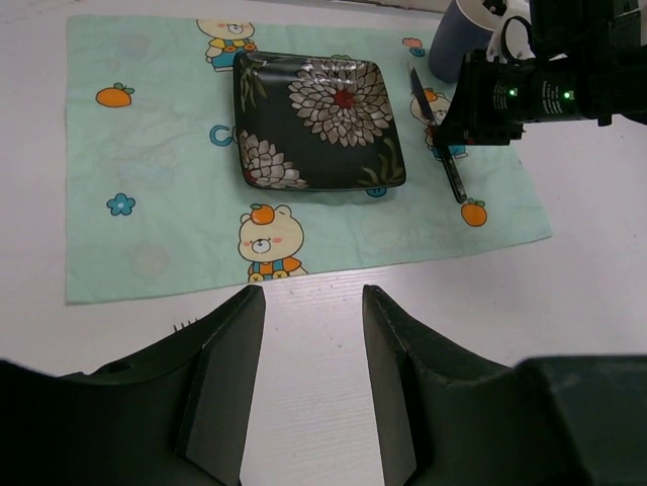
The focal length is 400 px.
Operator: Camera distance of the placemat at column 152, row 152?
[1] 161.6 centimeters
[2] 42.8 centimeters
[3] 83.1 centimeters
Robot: 2
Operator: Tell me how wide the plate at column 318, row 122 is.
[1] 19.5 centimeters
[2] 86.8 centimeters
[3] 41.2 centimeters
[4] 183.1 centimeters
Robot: 1
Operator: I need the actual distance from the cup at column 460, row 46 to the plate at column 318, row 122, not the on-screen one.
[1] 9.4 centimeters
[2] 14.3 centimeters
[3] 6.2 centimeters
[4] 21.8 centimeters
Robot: 4
